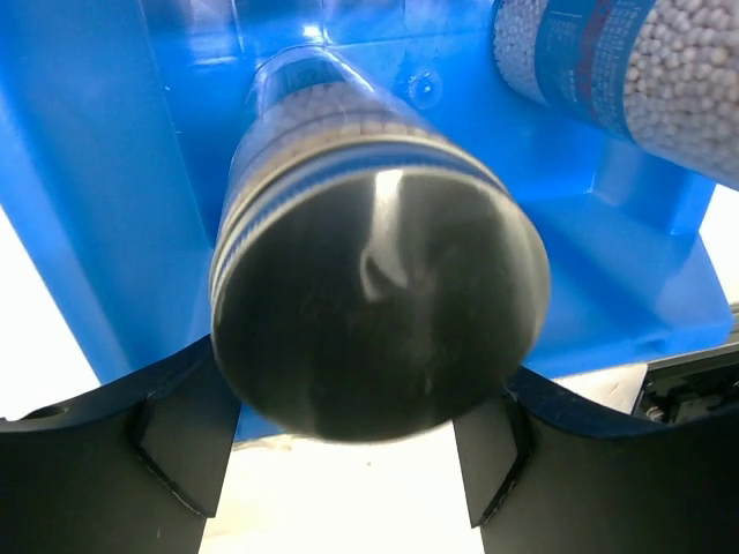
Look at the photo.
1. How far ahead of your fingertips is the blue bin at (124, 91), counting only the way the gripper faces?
5.7 cm.
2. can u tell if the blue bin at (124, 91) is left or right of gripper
Left.
